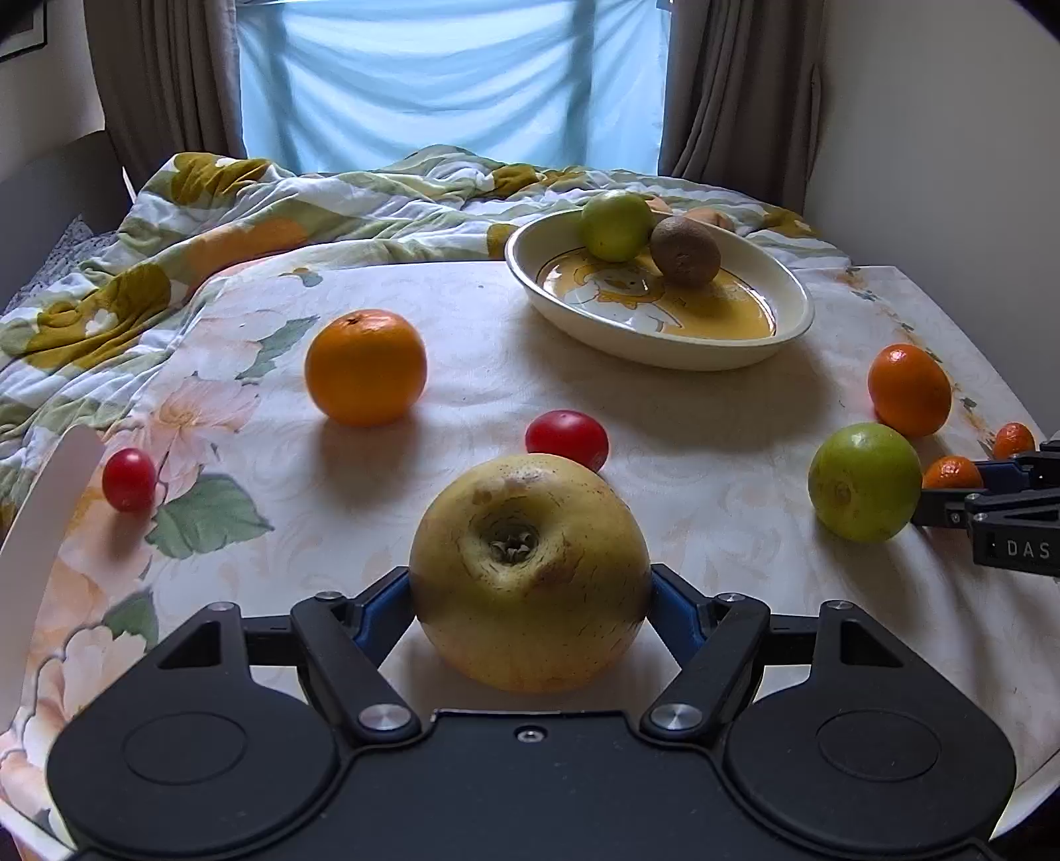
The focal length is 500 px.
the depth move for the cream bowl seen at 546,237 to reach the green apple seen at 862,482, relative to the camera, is closer
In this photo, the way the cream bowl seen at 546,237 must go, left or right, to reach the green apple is right.
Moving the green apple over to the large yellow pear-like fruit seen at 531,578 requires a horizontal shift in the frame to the left.
